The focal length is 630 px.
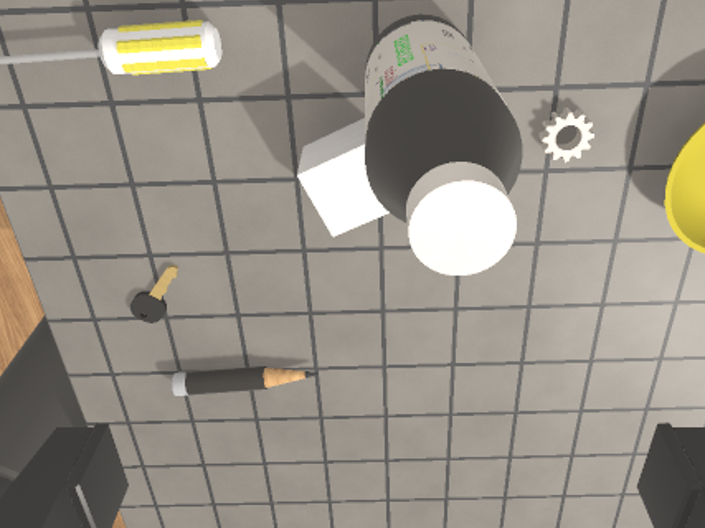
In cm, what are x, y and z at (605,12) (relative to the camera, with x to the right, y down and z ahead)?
(12.0, -11.9, 29.9)

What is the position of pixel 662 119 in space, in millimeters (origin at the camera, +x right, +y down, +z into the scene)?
(161, -75, 326)

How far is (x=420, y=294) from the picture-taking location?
38.6 cm

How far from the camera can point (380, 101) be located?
0.222 m

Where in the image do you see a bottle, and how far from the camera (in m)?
(440, 146), 0.188 m

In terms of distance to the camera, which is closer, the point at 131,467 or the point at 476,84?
the point at 476,84

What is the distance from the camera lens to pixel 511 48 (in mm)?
309

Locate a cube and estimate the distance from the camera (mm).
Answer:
(339, 179), 306 mm

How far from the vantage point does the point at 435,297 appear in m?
0.387

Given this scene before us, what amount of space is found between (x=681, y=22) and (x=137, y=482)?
462 mm

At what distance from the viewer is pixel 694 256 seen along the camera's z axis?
0.368 meters

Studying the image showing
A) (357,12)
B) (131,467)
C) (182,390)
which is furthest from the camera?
(131,467)

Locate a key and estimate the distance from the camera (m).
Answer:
(154,299), 0.386 m

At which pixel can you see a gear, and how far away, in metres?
(562,122), 0.319 metres

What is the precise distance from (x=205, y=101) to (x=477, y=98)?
0.172 meters

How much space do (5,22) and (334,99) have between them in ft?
0.526

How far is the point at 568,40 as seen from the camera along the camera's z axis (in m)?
0.306

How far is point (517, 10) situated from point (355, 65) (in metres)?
0.081

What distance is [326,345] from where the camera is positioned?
1.338ft

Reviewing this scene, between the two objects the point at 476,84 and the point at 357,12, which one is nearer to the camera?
the point at 476,84

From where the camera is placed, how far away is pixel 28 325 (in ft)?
4.320

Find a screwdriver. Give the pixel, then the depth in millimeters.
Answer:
(142, 48), 291 millimeters

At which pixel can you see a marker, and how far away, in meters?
[233,380], 0.407 meters
